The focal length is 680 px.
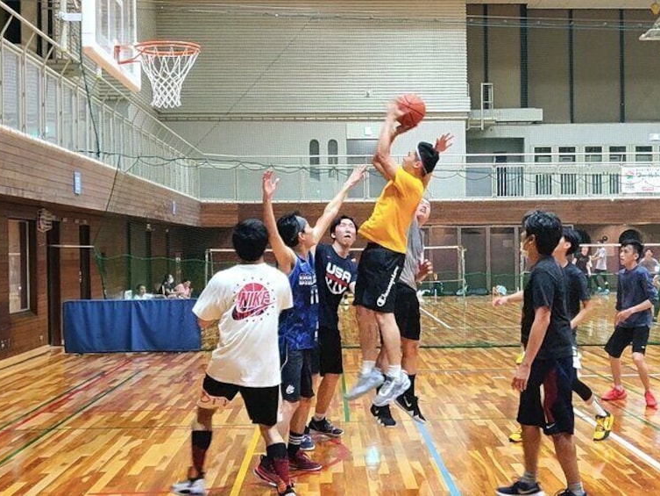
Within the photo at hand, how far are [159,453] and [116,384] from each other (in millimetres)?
3537

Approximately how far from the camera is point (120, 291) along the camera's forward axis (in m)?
12.8

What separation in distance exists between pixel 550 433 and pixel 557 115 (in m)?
25.3

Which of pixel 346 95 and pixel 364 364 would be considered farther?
pixel 346 95

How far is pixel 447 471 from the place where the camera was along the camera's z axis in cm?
513

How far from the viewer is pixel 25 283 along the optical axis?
12040 millimetres

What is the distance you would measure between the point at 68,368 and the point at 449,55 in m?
18.4

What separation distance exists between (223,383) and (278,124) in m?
20.4

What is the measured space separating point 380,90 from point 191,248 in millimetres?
8896

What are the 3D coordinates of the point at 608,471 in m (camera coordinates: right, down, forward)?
(2.08, 1.67, 5.08)

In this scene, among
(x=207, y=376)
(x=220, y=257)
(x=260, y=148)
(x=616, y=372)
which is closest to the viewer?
(x=207, y=376)

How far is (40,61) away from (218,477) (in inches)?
319

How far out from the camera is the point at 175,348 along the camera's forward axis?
11.6 metres

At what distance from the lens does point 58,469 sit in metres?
5.29

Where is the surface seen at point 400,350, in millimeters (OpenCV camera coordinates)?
(521, 763, 5038)

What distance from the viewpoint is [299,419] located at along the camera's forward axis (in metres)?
5.23

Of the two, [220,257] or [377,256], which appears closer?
[377,256]

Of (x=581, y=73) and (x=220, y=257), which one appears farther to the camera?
(x=581, y=73)

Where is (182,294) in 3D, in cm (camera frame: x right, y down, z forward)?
(-284, 89, 1296)

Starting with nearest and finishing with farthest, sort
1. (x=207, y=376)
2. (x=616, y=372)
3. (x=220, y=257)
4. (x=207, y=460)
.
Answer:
(x=207, y=376) → (x=207, y=460) → (x=616, y=372) → (x=220, y=257)

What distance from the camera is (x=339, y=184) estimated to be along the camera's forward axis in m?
21.3

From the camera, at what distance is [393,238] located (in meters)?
4.81

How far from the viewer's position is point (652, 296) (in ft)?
22.9
